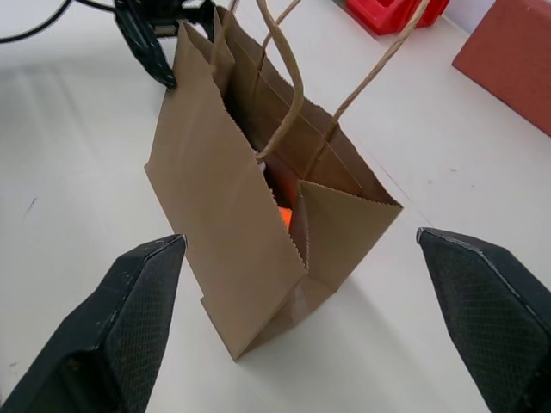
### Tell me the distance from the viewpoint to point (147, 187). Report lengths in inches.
12.5 in

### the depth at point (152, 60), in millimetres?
242 mm

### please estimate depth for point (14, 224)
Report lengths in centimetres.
27.0 cm

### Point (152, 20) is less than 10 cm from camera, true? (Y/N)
N

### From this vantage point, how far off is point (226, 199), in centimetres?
20.9 cm

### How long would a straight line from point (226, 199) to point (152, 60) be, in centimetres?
12.1 cm

